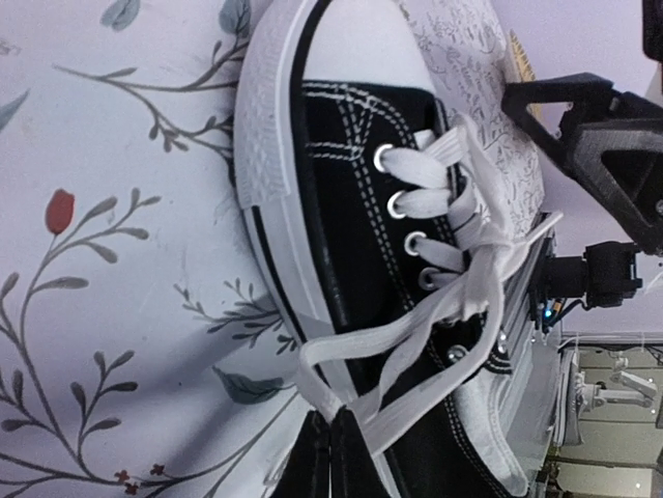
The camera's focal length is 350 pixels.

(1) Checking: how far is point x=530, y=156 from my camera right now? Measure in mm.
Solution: Roughly 493 mm from the viewpoint.
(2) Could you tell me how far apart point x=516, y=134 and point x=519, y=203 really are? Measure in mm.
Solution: Straight line: 112 mm.
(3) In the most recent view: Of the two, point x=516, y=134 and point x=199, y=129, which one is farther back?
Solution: Point x=516, y=134, I'd say.
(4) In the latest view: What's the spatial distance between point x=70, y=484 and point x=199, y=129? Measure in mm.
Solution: Around 111 mm, point to point.
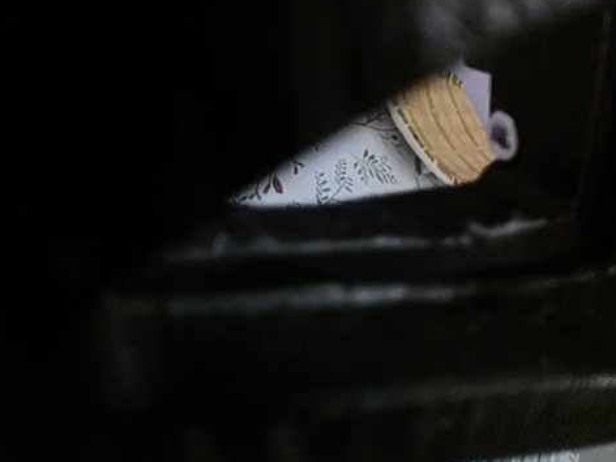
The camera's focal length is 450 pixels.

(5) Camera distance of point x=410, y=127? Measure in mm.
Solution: I'd estimate 377 mm.
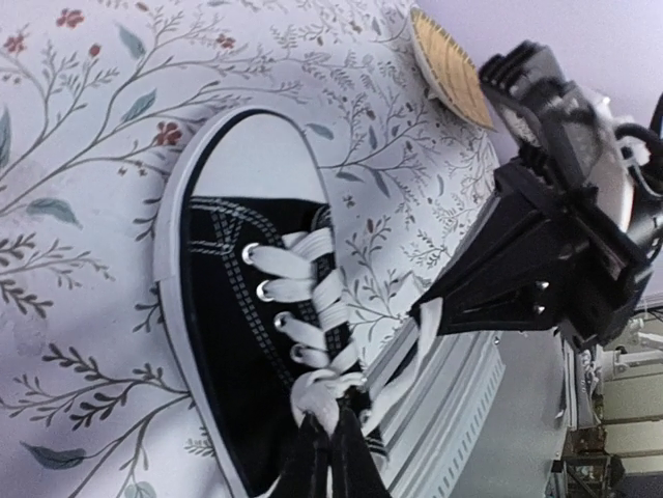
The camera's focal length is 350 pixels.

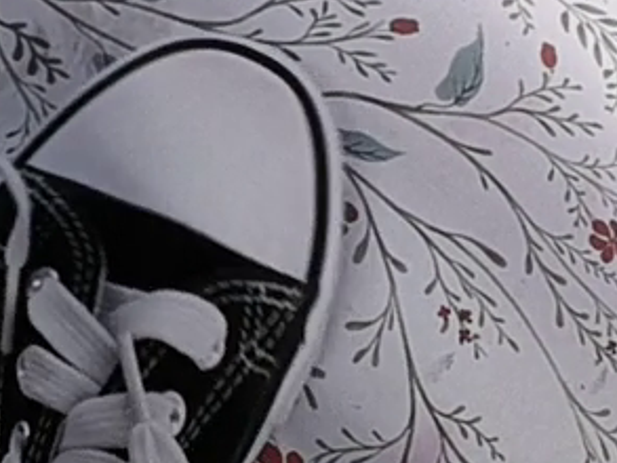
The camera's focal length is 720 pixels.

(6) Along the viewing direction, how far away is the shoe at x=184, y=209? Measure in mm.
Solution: Roughly 154 mm from the viewpoint.
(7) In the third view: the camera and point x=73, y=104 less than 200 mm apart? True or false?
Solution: true
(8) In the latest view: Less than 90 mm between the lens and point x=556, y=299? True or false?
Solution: false
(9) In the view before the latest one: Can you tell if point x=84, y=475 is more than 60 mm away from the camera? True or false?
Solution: true
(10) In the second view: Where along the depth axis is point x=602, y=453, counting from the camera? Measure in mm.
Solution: Somewhere near 410 mm.
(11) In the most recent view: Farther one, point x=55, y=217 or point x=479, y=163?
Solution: The more distant is point x=479, y=163.
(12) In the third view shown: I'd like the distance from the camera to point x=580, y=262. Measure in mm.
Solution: 130 mm or so.
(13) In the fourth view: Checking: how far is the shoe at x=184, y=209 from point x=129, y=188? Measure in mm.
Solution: It's about 13 mm.
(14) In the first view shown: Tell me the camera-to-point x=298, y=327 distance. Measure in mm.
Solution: About 113 mm from the camera.
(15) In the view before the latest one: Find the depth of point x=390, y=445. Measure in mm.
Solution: About 226 mm from the camera.
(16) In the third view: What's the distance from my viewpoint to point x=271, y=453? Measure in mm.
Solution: Somewhere near 136 mm.
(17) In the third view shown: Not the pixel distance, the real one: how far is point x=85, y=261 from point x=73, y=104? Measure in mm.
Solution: It's about 78 mm.
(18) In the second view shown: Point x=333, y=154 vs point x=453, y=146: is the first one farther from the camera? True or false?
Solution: false
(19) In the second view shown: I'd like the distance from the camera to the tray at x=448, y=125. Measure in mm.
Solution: Roughly 451 mm.
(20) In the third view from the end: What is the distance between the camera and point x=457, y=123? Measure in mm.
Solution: 465 mm from the camera.
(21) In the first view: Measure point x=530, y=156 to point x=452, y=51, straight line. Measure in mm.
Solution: About 306 mm.
